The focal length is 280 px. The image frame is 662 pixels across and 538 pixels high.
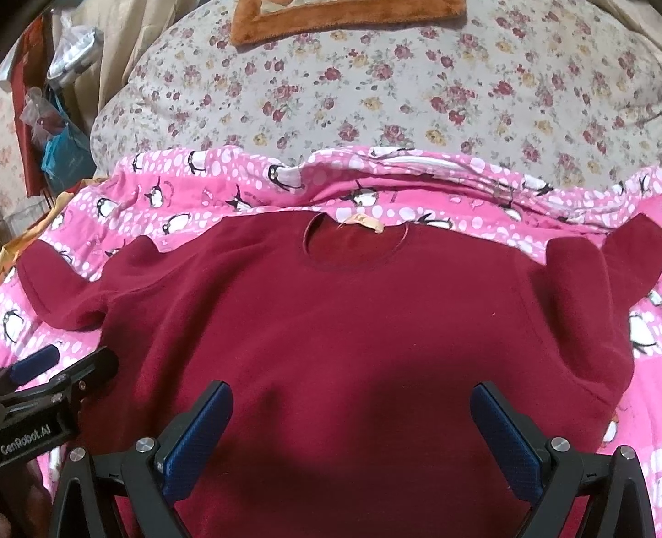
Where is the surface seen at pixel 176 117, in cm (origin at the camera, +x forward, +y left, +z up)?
(46.0, 31.8, 32.1)

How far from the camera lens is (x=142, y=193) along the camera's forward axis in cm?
44.0

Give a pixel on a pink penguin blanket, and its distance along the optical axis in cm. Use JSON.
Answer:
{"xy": [207, 193], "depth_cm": 41.3}

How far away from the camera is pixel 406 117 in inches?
13.36

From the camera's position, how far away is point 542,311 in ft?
0.52

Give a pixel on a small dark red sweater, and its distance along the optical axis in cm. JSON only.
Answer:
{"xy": [344, 326], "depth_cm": 17.2}

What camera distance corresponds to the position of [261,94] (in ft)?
1.28

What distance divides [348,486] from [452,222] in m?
0.28

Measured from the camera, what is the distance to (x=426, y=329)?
162mm

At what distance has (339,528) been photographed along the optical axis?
3.07 inches

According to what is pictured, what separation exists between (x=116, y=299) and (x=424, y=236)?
0.901ft

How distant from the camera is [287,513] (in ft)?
0.28

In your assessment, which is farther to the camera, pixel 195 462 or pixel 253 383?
pixel 253 383

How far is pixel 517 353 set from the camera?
0.441 ft

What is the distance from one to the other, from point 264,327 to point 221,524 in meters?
0.12

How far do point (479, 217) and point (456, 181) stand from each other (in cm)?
5.0

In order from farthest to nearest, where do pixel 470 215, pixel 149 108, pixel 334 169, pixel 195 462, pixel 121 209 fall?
pixel 149 108
pixel 121 209
pixel 334 169
pixel 470 215
pixel 195 462

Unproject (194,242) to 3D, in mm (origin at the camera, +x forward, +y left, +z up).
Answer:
(300, 158, 34)

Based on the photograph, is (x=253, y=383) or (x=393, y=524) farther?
(x=253, y=383)

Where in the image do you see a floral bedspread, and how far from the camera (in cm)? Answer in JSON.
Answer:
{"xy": [390, 93], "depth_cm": 34.1}
